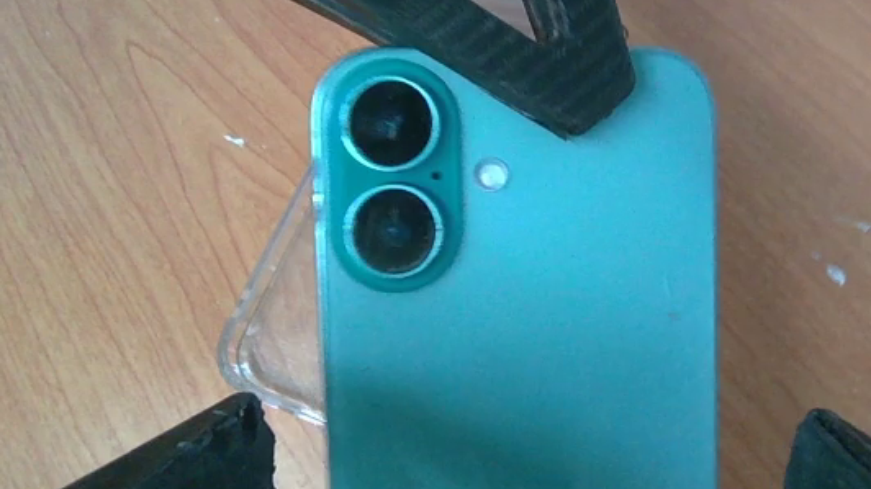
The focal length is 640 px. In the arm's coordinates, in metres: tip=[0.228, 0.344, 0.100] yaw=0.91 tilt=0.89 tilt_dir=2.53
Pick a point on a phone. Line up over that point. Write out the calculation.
Phone: pixel (518, 277)
Where the gripper would land: (538, 433)
Error right in the picture ≈ -0.003 m
Error up in the picture ≈ 0.025 m
Picture right, in the arm's axes = (cos(yaw), sin(yaw)) = (cos(0.91), sin(0.91)) = (0.614, 0.790)
Picture up, in the arm's axes = (-sin(yaw), cos(yaw)) = (-0.790, 0.614)
Move = error right * picture right + error up * picture up = -0.003 * (0.614, 0.790) + 0.025 * (-0.790, 0.614) = (-0.022, 0.013) m
Goal = tip + move = (0.228, 0.344) + (-0.022, 0.013) = (0.206, 0.357) m
Length of the move = sqrt((-0.022)^2 + 0.013^2) = 0.026 m
Lined up to begin with (within 0.02 m)? 0.026 >= 0.02, so no
